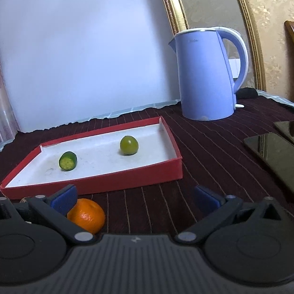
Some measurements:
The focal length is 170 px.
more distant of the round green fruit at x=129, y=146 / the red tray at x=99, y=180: round green fruit
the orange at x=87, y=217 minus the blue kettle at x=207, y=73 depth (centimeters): -22
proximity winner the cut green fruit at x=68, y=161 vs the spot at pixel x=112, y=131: cut green fruit at x=68, y=161
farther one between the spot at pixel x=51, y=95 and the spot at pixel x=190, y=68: spot at pixel x=51, y=95
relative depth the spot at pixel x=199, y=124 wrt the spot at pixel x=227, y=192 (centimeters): 21
